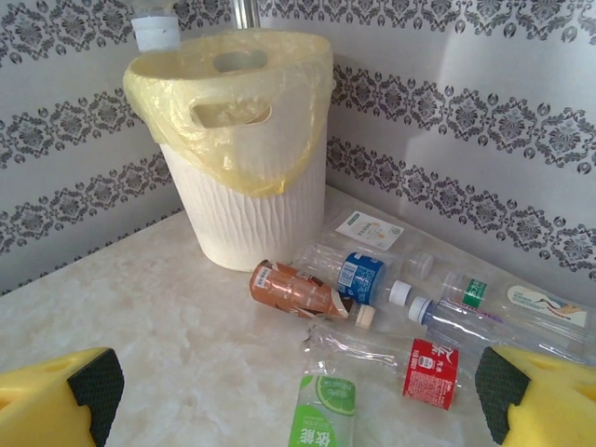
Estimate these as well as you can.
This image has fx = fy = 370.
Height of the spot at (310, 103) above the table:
256 mm
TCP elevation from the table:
313 mm
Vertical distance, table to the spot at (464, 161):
136 mm
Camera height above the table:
397 mm
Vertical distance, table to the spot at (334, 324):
30 mm
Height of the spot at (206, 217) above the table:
104 mm
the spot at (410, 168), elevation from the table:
95 mm
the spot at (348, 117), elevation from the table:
151 mm
